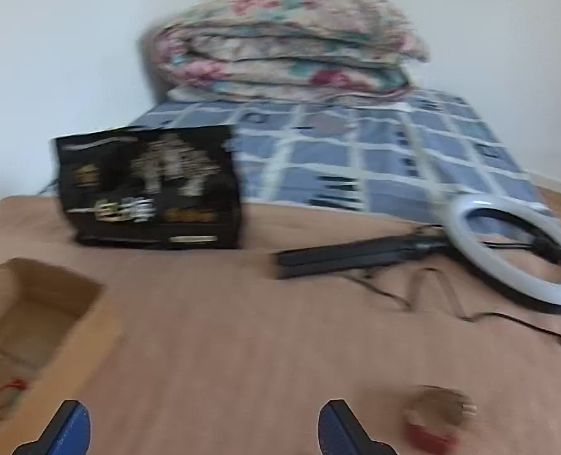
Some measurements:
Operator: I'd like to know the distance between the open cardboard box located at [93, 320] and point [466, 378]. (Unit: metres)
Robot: 0.345
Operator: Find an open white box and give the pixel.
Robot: Not in the image
